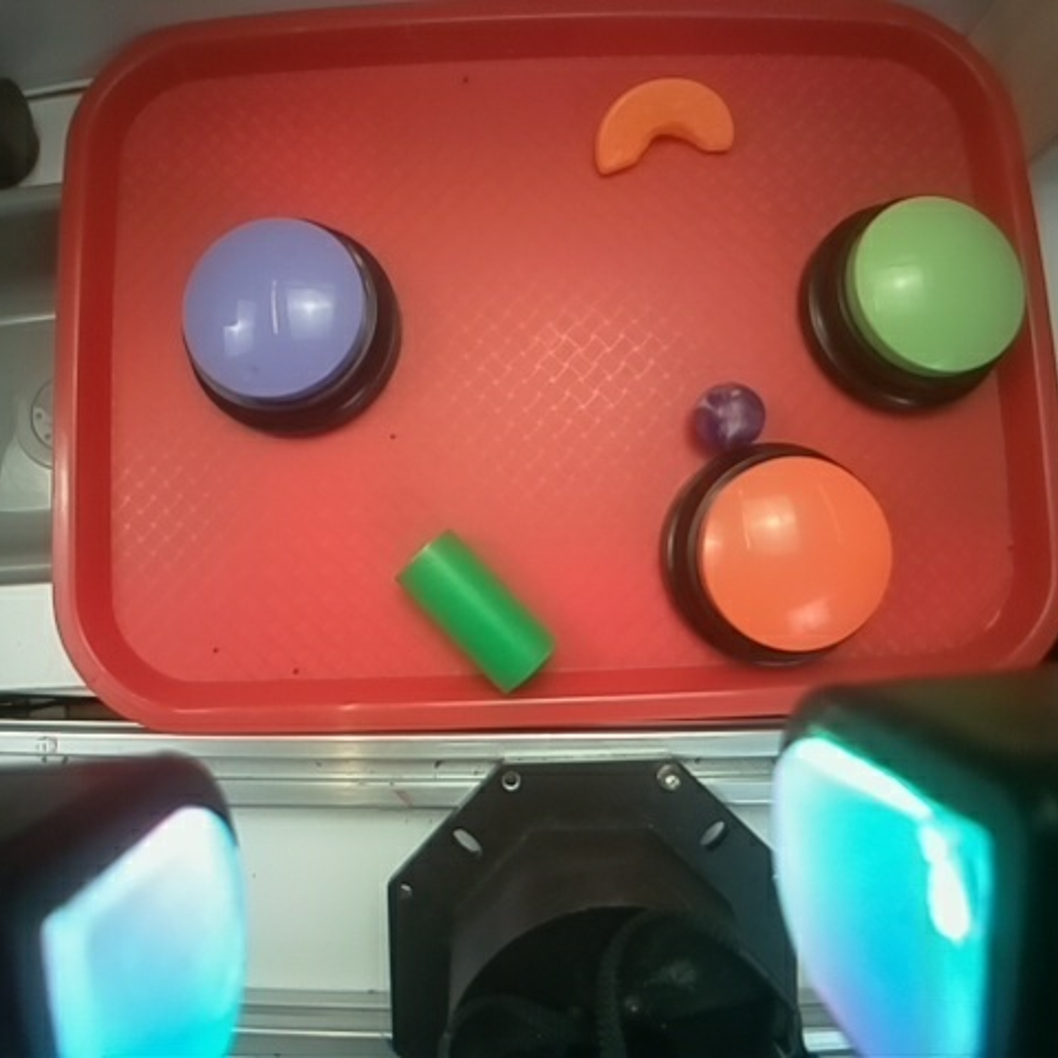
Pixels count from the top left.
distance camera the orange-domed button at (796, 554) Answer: Roughly 25.9 centimetres from the viewpoint.
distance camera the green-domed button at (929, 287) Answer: Roughly 26.8 centimetres from the viewpoint.
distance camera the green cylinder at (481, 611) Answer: Roughly 27.4 centimetres from the viewpoint.
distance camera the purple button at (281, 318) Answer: Roughly 26.9 centimetres from the viewpoint.
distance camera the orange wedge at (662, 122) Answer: Roughly 30.3 centimetres from the viewpoint.
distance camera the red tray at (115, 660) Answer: Roughly 28.5 centimetres from the viewpoint.
